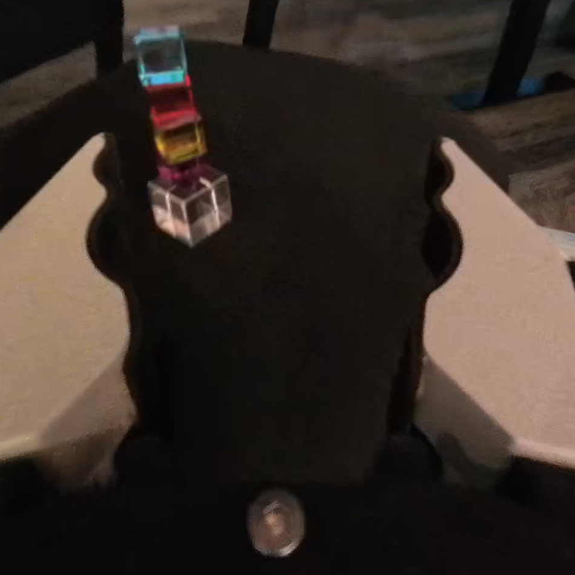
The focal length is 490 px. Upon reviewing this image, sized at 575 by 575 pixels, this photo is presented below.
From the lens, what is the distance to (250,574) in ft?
0.174

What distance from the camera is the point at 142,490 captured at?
5.9 centimetres

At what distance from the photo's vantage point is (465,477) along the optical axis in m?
0.077

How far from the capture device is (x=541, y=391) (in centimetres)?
7.2

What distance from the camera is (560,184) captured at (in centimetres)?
112.2

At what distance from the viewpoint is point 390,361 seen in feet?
0.938

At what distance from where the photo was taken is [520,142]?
4.035 feet

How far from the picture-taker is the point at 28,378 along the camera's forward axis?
0.072 metres
